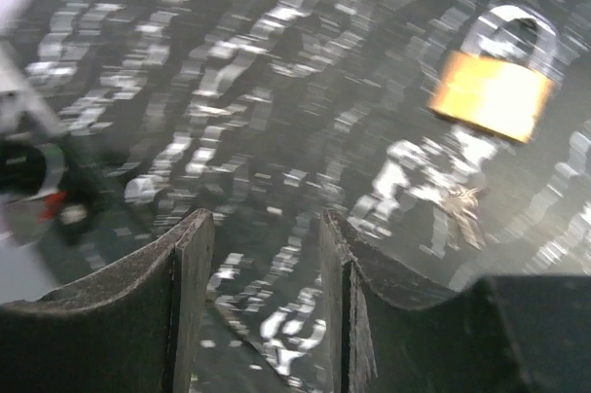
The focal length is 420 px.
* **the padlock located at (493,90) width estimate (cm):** 7
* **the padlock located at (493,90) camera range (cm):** 31
